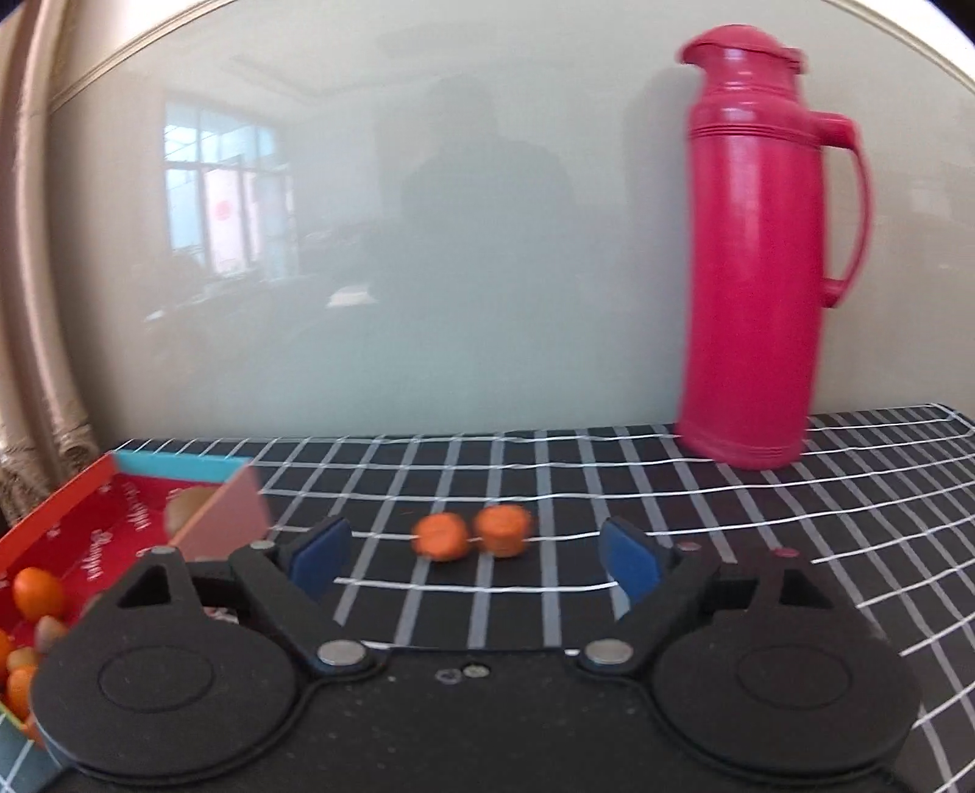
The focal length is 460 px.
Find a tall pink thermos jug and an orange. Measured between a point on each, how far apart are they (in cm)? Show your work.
Tall pink thermos jug: pixel (763, 290), depth ≈ 29.6 cm
Orange: pixel (438, 535), depth ≈ 27.1 cm
Difference across the image ≈ 30.2 cm
Depth difference = 29.6 - 27.1 = 2.5 cm
Total distance = sqrt(difference across the image^2 + depth difference^2) = sqrt(30.2^2 + 2.5^2) = 30.3 cm
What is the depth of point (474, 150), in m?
0.38
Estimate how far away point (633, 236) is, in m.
0.40
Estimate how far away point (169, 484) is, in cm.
30.5
